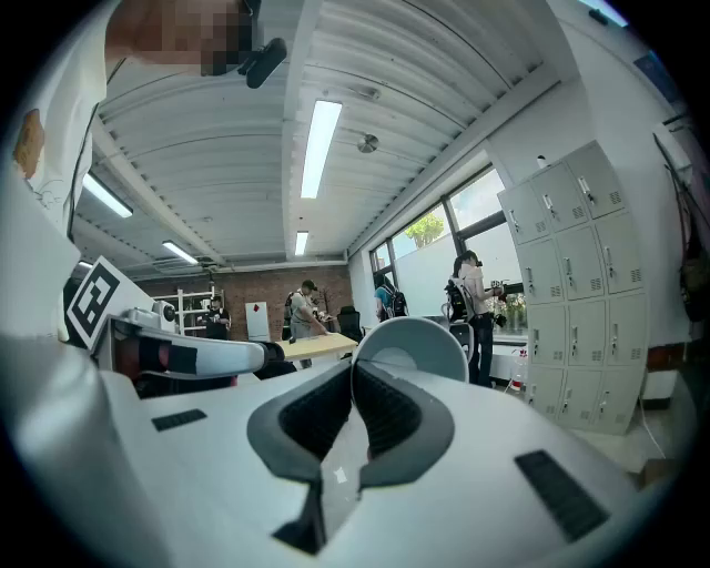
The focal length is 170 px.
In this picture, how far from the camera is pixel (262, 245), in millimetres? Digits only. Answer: 3637
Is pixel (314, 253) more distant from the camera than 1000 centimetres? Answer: nope
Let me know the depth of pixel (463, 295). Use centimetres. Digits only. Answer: 147.8
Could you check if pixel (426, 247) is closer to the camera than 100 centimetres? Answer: nope
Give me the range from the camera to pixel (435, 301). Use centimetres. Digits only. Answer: 269.5
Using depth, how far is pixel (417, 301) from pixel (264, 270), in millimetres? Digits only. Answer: 4001
